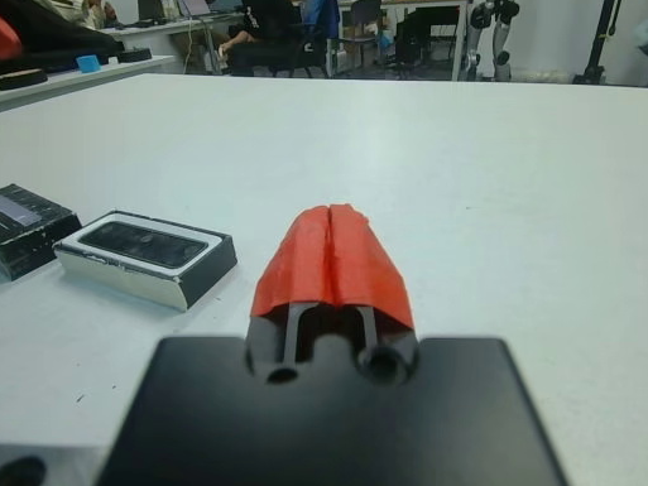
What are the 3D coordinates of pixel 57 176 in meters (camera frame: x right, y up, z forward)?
(-0.286, 0.072, 0.407)

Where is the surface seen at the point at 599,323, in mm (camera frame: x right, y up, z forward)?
(137, -40, 185)

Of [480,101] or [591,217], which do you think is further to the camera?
[480,101]

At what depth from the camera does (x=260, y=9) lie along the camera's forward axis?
2.442 meters

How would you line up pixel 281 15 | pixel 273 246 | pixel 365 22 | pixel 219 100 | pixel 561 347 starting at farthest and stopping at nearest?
pixel 365 22 → pixel 281 15 → pixel 219 100 → pixel 273 246 → pixel 561 347

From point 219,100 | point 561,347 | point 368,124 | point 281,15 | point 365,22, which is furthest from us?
point 365,22

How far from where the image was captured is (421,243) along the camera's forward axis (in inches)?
10.03

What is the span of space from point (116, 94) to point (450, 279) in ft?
2.717

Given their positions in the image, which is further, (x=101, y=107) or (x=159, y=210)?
(x=101, y=107)

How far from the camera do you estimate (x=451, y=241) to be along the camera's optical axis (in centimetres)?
25.4

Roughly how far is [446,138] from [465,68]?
3190 millimetres

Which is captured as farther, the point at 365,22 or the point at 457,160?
the point at 365,22

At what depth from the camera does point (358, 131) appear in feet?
1.539

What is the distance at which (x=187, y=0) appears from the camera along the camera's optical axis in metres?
3.196

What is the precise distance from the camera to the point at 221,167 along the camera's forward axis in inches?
15.55

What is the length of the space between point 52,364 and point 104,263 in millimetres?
62

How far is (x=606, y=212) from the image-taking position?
27.4 centimetres

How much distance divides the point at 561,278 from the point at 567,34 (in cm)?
350.2

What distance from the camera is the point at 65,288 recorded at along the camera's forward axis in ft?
0.778

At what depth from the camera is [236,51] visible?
2.574 m

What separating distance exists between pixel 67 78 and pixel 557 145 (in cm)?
122.4

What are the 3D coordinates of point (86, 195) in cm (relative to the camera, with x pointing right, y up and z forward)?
(-22.4, 4.5, 35.7)

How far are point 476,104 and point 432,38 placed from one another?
335.3 cm
